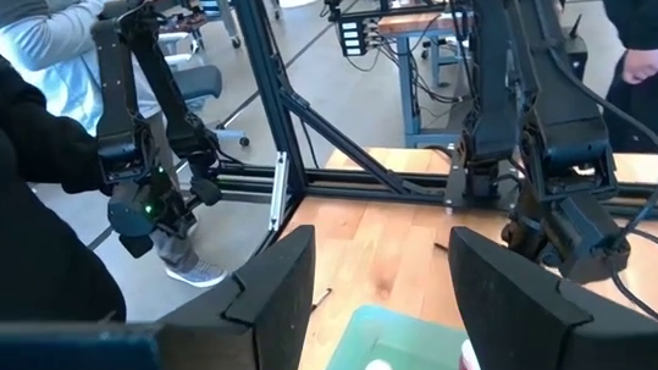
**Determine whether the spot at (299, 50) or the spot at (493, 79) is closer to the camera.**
the spot at (493, 79)

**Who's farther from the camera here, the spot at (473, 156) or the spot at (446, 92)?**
the spot at (446, 92)

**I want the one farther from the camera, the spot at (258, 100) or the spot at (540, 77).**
the spot at (258, 100)

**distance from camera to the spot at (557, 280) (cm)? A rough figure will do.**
7 cm

